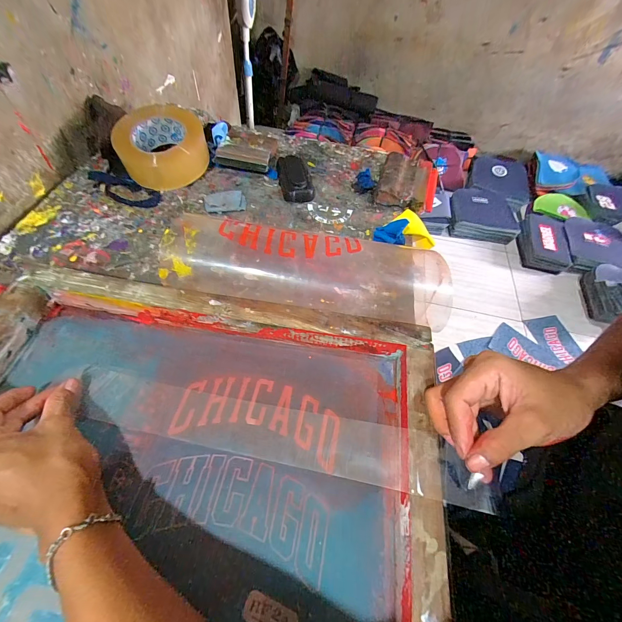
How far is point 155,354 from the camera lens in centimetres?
33.4

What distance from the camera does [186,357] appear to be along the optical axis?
336mm

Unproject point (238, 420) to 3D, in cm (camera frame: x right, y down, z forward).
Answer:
(-7.2, 10.9, 30.0)

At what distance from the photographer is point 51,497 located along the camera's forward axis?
0.698 ft

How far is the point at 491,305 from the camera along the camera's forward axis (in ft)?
4.294

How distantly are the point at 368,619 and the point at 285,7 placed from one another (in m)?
1.971

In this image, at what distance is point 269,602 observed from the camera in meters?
0.230

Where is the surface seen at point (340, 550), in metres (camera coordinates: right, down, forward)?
(0.024, 0.197, 0.248)

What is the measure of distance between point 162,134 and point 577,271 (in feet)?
5.881

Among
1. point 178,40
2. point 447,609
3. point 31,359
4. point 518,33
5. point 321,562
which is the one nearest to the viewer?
point 447,609

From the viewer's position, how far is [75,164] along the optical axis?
0.510 meters

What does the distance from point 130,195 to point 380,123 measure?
1.578 metres

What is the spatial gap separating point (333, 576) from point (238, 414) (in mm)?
153

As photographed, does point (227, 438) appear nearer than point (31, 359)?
Yes

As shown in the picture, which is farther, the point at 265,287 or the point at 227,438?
the point at 265,287

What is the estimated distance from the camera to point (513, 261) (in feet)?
4.886

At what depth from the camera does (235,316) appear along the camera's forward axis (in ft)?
1.067

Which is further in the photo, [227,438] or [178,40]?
[178,40]

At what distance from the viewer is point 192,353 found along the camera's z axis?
1.112 ft

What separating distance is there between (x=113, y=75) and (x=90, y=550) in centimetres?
70.7

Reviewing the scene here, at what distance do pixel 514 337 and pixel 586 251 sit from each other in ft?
2.407

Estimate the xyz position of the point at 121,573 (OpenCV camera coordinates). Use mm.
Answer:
(-118, 163, 187)

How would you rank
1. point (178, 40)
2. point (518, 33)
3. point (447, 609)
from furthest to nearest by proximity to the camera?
point (518, 33), point (178, 40), point (447, 609)
